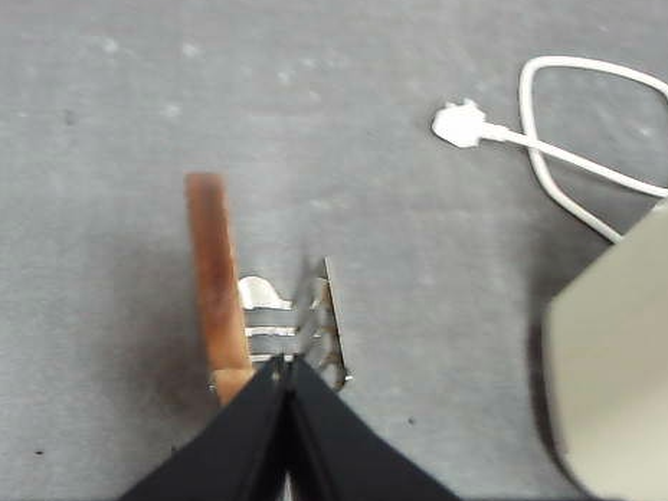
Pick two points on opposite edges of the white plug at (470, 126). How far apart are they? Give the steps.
Real span ~ 3.2 cm
Edges: (456, 144), (481, 113)
Span in the image = sqrt((481 - 456)**2 + (144 - 113)**2) = 40 px
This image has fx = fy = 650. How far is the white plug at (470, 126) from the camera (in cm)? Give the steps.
Depth = focal length * real span / span in the image = 650 * 3.2 / 40 = 52.0 cm
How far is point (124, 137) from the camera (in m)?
0.49
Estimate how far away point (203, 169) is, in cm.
49.3
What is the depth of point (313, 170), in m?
0.51
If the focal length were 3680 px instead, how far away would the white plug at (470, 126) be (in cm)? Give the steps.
Depth = focal length * real span / span in the image = 3680 * 3.2 / 40 = 294.4 cm
